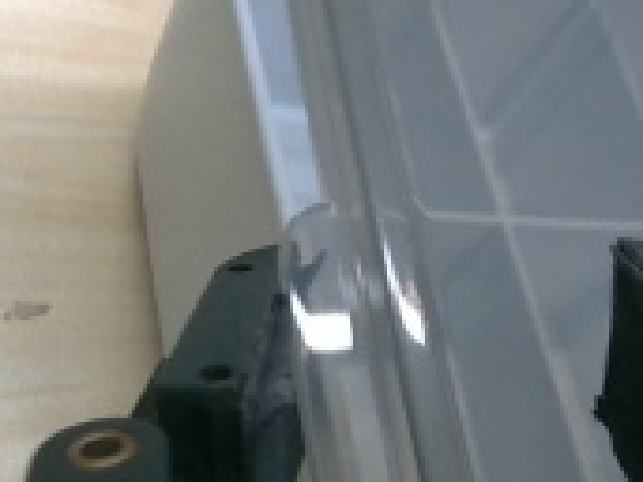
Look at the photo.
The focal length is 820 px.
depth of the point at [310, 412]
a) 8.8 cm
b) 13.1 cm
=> a)
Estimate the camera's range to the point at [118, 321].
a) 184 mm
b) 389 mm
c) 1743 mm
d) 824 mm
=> a)
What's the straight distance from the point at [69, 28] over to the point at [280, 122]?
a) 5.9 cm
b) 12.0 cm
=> b)
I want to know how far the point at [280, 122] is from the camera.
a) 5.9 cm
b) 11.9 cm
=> b)
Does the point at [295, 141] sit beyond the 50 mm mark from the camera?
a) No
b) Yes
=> b)
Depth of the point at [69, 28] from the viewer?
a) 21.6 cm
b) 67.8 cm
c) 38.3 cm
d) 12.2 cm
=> a)
